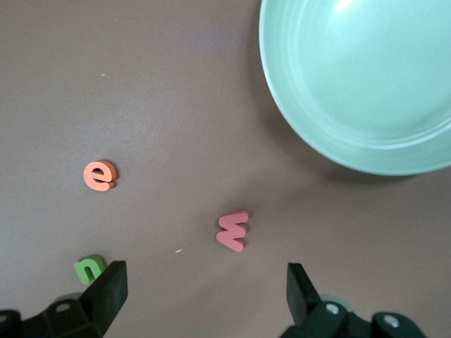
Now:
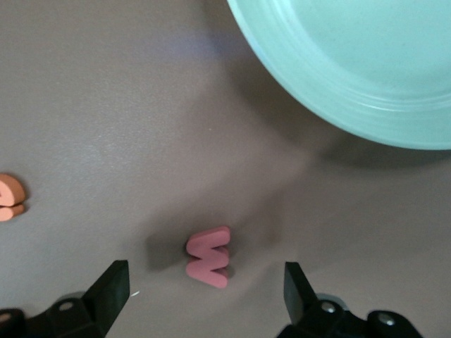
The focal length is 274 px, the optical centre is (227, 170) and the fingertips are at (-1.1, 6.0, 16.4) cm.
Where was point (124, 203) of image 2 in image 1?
[180, 188]
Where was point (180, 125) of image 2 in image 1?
[224, 141]
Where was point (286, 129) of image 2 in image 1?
[294, 151]
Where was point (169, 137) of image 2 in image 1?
[216, 148]
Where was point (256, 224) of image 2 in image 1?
[267, 211]
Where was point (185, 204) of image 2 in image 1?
[221, 193]
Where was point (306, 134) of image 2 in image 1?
[308, 156]
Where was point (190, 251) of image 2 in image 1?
[221, 224]
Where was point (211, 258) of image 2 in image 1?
[234, 230]
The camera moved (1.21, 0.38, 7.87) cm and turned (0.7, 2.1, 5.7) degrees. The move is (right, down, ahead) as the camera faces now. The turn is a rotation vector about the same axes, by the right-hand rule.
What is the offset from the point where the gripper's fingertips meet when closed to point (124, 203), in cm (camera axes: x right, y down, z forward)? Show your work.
Same point in image 1: (180, 188)
Lens distortion: small
With the camera's turn undone = (180, 188) rotated by (-0.7, -2.1, -5.7) degrees = (172, 197)
Shift in x = 172 - 124 = 48 px
Pixels from centre = 172 - 227 = -55 px
Depth = (focal length × move right - pixels from centre × move ahead) / shift = (274 × 1.21 - (-55) × 7.87) / 48 = (331.54 - (-432.85)) / 48 = 764.39 / 48 = 15.9 cm
Right of the camera = (x - centre x) × depth / focal length = (124 - 227) × 15.9 / 274 = -6.0 cm
Down from the camera = (y - centre y) × depth / focal length = (203 - 170) × 15.9 / 274 = 1.9 cm
Offset = (right, down, depth) - fingertips = (-6.0, 1.9, 15.9) - (-1.1, 6.0, 16.4) = (-4.9, -4.1, -0.5) cm
Is that point where the fingertips would close? no
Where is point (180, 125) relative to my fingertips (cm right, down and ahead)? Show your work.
Same point in image 1: (224, 141)
Lens distortion: small
With the camera's turn undone = (224, 141) rotated by (-0.7, -2.1, -5.7) degrees = (211, 145)
Shift in x = 211 - 180 = 31 px
Pixels from centre = 211 - 227 = -16 px
Depth = (focal length × move right - pixels from centre × move ahead) / shift = (274 × 1.21 - (-16) × 7.87) / 31 = (331.54 - (-125.92)) / 31 = 457.46 / 31 = 14.8 cm
Right of the camera = (x - centre x) × depth / focal length = (180 - 227) × 14.8 / 274 = -2.5 cm
Down from the camera = (y - centre y) × depth / focal length = (125 - 170) × 14.8 / 274 = -2.4 cm
Offset = (right, down, depth) - fingertips = (-2.5, -2.4, 14.8) - (-1.1, 6.0, 16.4) = (-1.4, -8.4, -1.6) cm
Is that point where the fingertips would close? no
